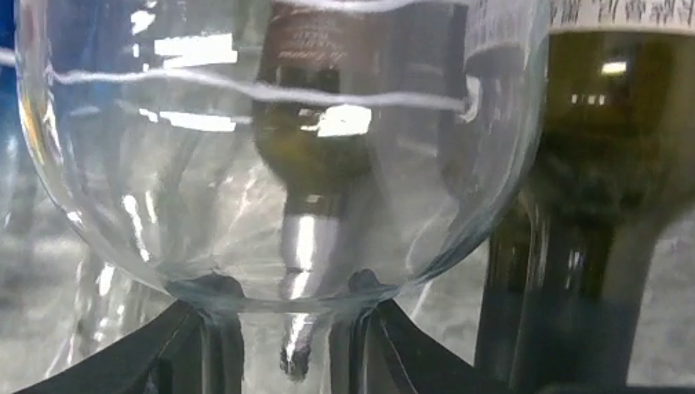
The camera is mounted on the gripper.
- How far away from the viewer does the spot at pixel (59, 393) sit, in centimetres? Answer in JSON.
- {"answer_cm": 7.4}
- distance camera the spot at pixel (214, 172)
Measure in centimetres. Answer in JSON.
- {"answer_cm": 8.5}
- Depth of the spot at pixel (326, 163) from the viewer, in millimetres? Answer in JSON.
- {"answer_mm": 80}
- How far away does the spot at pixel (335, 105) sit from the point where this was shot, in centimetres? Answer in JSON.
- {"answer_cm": 7.7}
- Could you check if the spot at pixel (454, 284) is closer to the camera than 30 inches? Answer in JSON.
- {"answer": true}
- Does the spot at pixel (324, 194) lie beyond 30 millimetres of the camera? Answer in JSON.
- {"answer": true}
